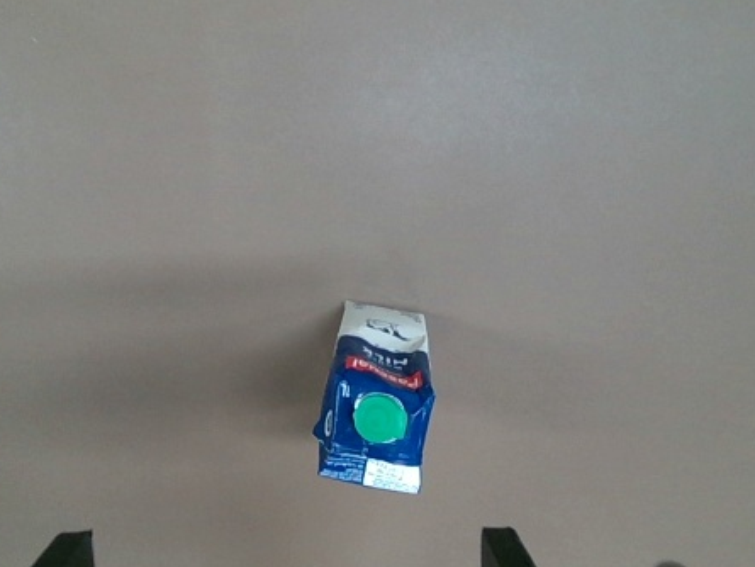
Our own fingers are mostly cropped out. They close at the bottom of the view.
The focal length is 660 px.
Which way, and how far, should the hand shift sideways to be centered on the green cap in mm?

46mm to the right to line up with the green cap.

